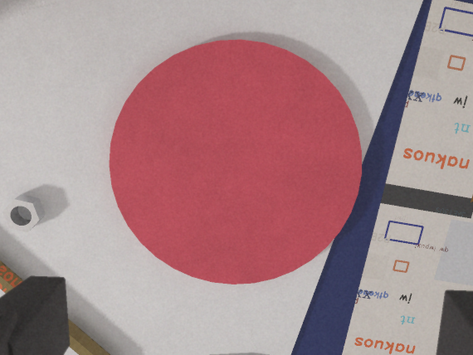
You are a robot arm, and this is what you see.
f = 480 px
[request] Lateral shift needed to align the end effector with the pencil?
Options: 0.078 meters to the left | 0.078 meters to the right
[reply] 0.078 meters to the left
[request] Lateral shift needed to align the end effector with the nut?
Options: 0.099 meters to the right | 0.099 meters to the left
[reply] 0.099 meters to the left
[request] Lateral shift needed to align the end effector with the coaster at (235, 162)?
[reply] 0.009 meters to the left
